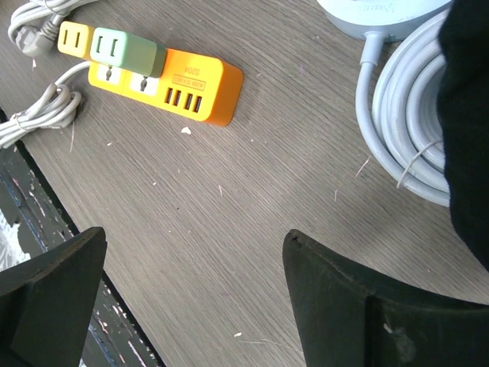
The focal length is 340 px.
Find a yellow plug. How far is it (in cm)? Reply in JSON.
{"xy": [75, 35], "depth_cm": 28.1}
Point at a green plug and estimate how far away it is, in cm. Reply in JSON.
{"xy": [124, 51], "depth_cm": 24.9}
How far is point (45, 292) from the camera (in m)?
0.092
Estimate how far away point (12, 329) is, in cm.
7.6
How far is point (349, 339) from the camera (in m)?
0.085
